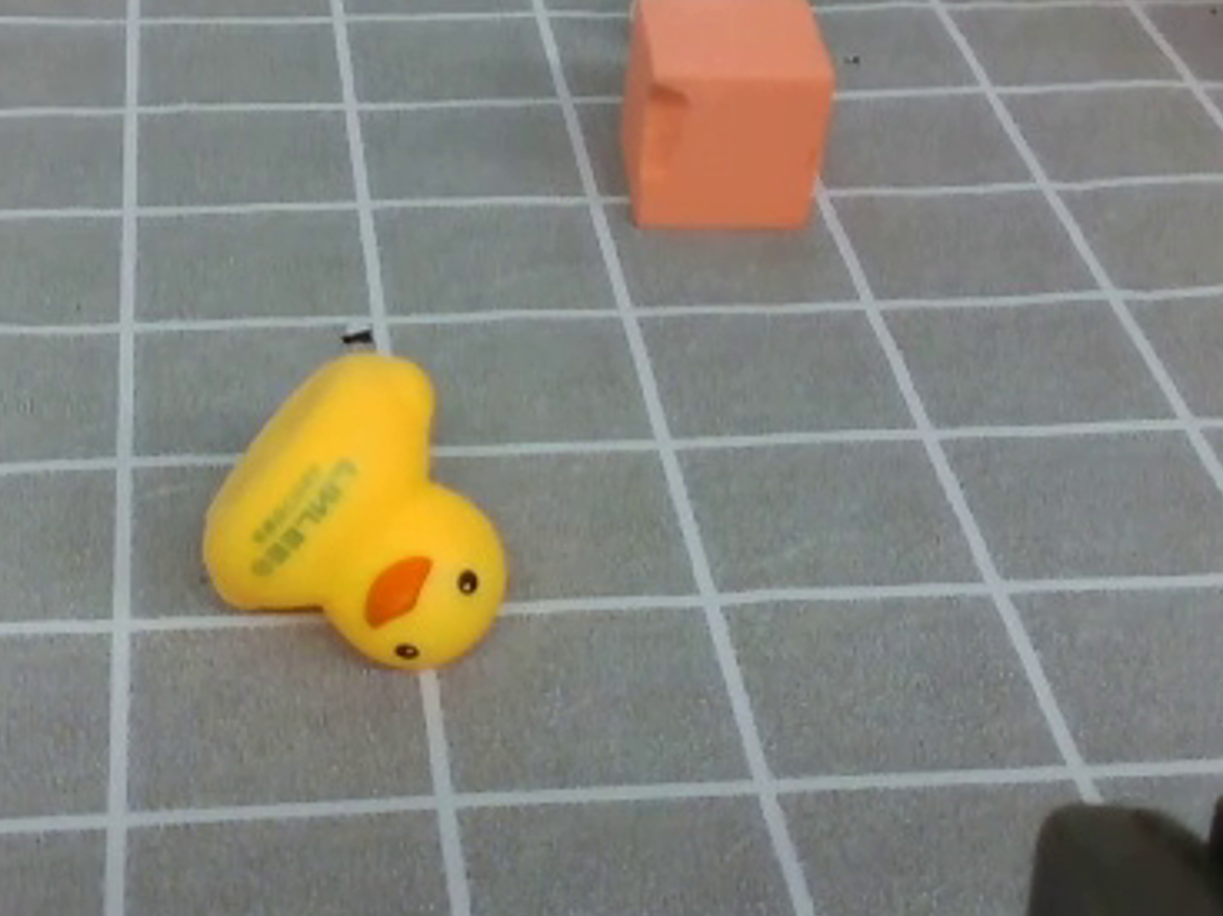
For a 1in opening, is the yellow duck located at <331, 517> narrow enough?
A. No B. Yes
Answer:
A
